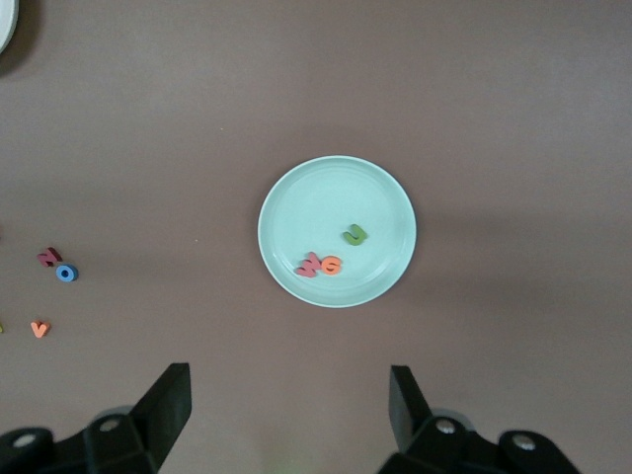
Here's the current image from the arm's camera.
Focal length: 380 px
> Which side would I find the plate at column 328, row 195 on relative to my fingers, left or right?
Right.
> How far forward of the tool tip is the plate at column 328, row 195, along the tool axis? No need to be exact.
Roughly 332 millimeters.
